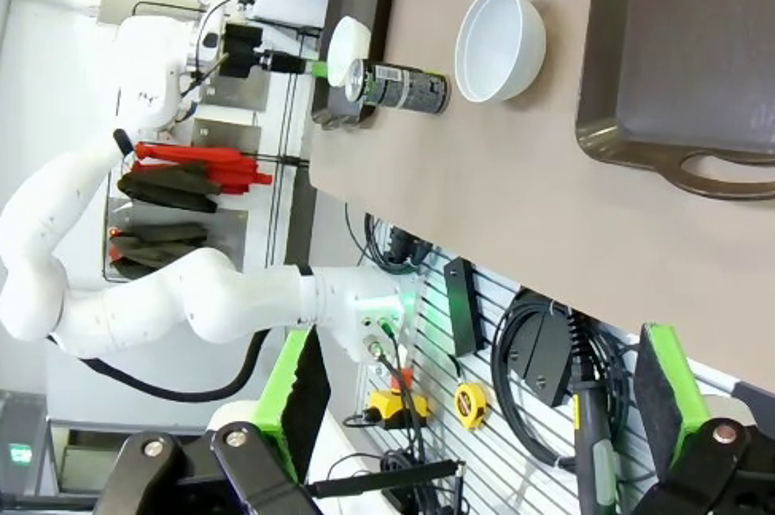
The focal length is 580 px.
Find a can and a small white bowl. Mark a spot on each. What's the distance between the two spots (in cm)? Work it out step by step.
Can: at (389, 86), depth ≈ 64.2 cm
Small white bowl: at (487, 46), depth ≈ 58.0 cm
Difference in the image plane ≈ 11.3 cm
Depth difference = 64.2 - 58.0 = 6.2 cm
Total distance = √(difference in the image plane² + depth difference²) = √(11.3² + 6.2²) = 12.9 cm
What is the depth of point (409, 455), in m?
0.92
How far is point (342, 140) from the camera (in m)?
1.00
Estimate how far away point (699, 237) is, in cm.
36.8
